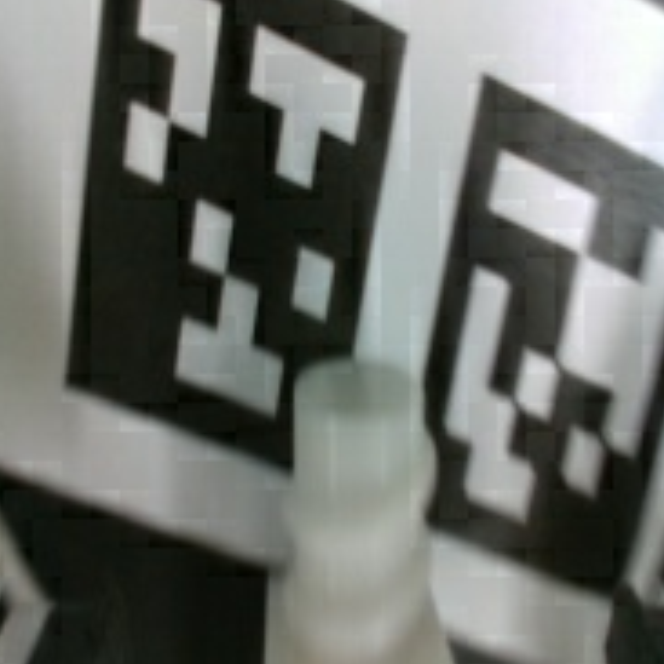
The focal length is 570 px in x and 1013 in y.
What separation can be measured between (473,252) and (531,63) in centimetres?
2.0

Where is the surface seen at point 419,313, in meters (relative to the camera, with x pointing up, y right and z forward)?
(0.002, 0.016, 0.104)

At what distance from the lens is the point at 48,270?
0.097 meters

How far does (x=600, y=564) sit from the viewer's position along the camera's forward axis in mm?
114

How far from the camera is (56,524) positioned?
104mm

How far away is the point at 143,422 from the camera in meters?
0.103

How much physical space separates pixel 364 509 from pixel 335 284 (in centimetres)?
2.8

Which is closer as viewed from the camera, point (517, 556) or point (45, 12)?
point (45, 12)

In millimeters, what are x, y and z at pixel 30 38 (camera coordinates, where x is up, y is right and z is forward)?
(26, -48, 92)

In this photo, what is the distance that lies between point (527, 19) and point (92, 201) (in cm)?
7.5

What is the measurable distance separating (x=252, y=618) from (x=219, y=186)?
0.047 m

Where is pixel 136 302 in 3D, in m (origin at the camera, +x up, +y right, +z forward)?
(0.003, -0.034, 0.099)

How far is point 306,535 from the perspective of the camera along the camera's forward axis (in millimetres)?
86

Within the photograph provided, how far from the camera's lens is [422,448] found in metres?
0.089

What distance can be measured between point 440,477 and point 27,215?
0.077 m

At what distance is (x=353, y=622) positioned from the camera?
0.084m

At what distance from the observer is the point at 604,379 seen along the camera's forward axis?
108 mm

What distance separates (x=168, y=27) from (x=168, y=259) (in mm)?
22

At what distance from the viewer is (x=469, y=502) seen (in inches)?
4.33
